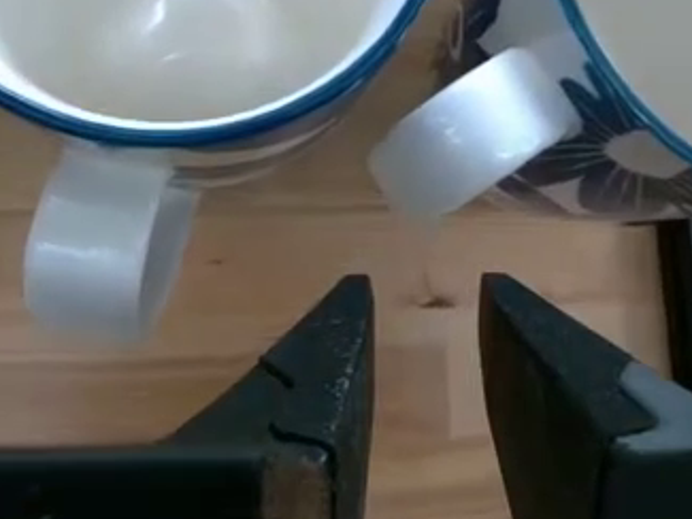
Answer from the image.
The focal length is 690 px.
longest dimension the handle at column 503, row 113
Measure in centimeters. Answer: about 3.4 cm
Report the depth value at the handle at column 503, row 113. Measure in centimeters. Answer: about 10.9 cm
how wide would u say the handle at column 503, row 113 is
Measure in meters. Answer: about 0.018 m
